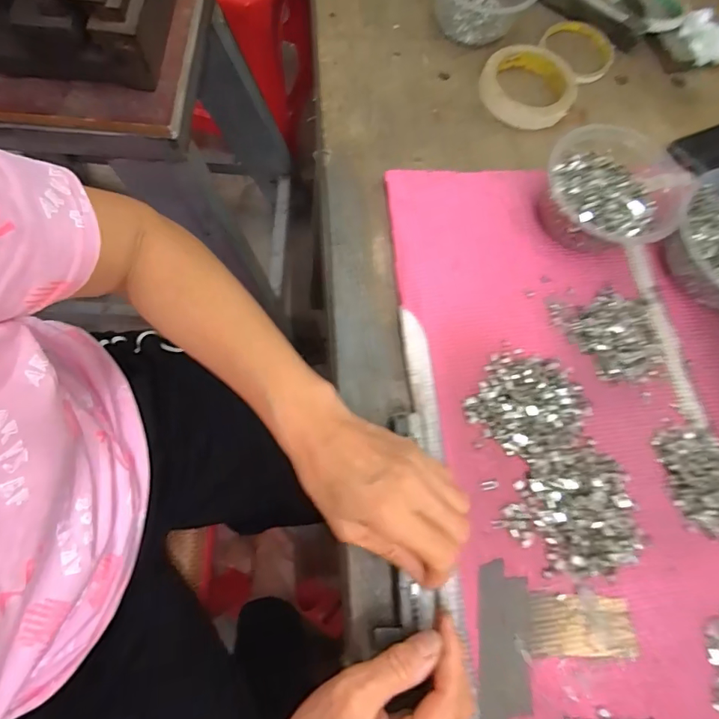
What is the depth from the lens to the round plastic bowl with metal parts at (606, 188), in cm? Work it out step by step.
Opposite edges: (541, 195), (688, 195)
True size parallel to the image plane ~ 13.2 cm
Size in the image = 688 - 541 = 147 px
Focal length ~ 480 px
Depth = focal length * true size / size in the image = 480 * 13.2 / 147 = 43.1 cm
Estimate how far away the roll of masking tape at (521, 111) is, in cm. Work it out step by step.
Opposite edges: (478, 87), (578, 87)
True size parallel to the image plane ~ 10.7 cm
Size in the image = 578 - 478 = 100 px
Depth = focal length * true size / size in the image = 480 * 10.7 / 100 = 51.4 cm
